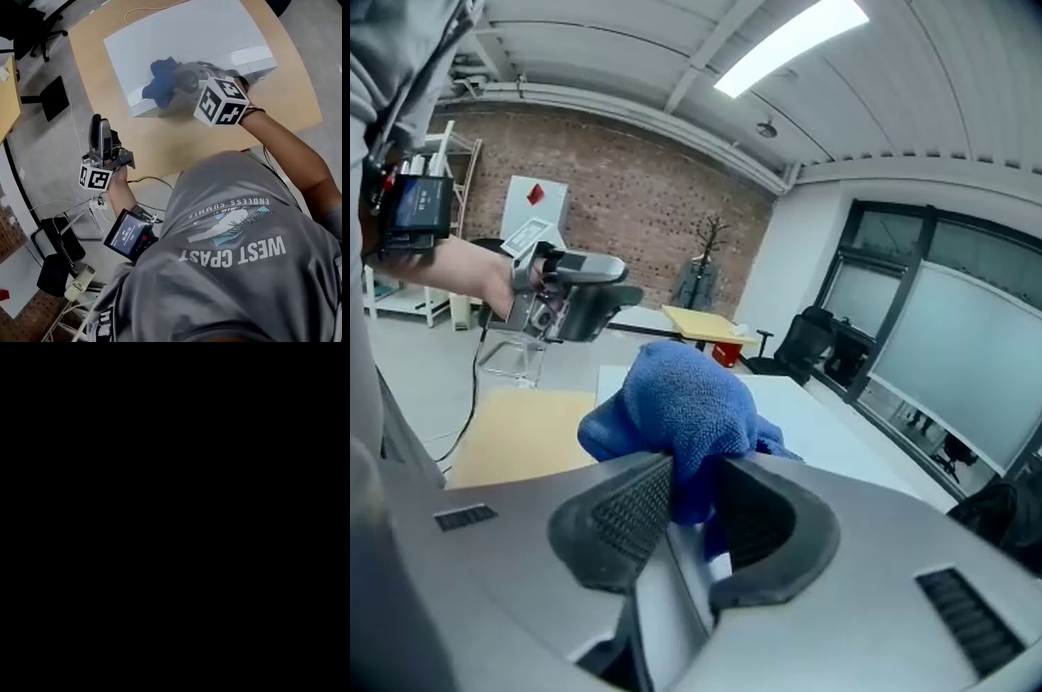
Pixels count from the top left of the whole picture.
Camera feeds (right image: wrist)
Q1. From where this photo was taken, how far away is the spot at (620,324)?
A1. It's 276.0 cm away.

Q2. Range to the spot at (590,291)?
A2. The spot at (590,291) sits about 24.6 cm away.

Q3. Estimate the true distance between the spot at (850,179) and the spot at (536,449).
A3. 324.6 cm or so.

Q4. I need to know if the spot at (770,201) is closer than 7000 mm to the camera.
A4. Yep.

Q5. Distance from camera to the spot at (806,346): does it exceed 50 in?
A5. Yep.

